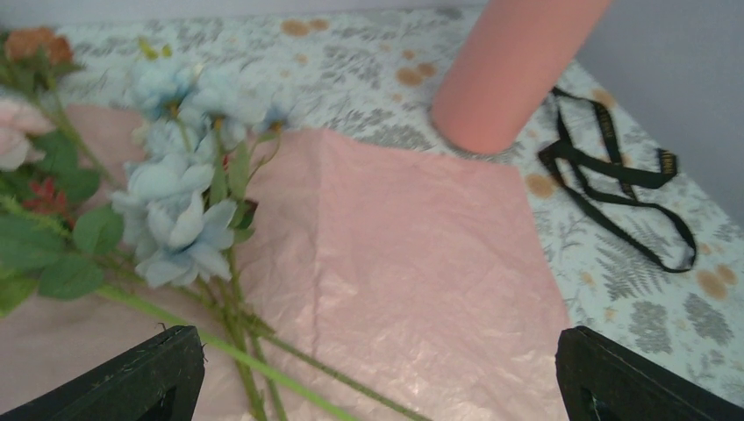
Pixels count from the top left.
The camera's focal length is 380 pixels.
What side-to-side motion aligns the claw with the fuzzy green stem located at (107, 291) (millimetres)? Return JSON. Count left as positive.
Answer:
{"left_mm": 210}
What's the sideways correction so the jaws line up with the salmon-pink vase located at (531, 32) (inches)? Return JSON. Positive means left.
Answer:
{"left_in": -5.7}
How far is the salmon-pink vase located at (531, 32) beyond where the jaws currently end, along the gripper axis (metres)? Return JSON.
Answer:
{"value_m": 0.332}
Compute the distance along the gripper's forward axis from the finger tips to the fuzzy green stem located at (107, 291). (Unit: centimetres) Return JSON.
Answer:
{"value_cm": 16.2}
